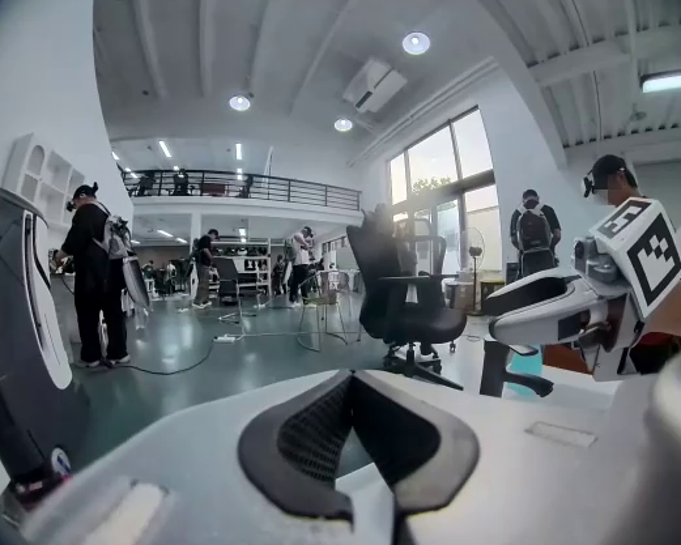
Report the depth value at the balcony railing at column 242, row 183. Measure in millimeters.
Roughly 5261 mm.
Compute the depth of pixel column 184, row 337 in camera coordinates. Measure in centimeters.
Roughly 191 cm.
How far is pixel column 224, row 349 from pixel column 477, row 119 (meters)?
Roughly 5.89 m.
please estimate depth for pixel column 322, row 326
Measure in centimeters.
Roughly 254 cm.
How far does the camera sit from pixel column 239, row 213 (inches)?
Roughly 190 in.
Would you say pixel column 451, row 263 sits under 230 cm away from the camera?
No.
